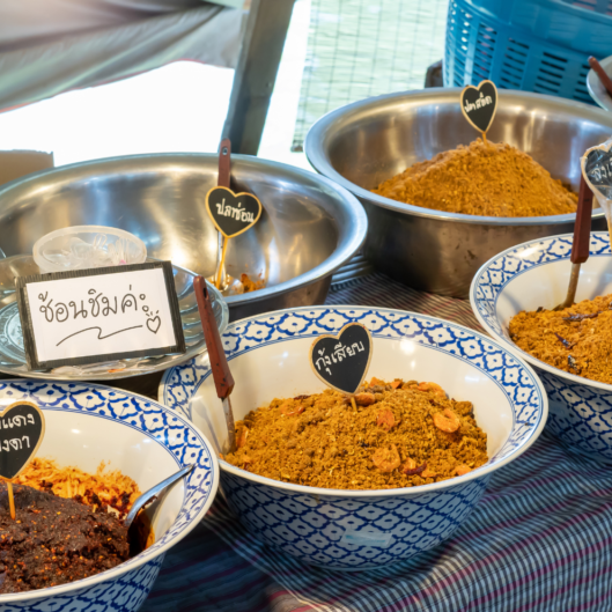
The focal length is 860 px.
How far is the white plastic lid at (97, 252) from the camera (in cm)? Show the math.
Edges: (32, 254), (143, 242)
True size ≈ 13.5 cm
Apparent size = √((143 − 32)² + (254 − 242)²) = 112 px
Distance from the camera = focal length × true size / apparent size = 860 × 13.5 / 112 = 103.7 cm
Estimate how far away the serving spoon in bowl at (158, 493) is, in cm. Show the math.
Edges: (193, 464), (127, 533)
True size ≈ 8.6 cm
Apparent size = √((193 − 127)² + (533 − 464)²) = 95 px
Distance from the camera = focal length × true size / apparent size = 860 × 8.6 / 95 = 77.9 cm
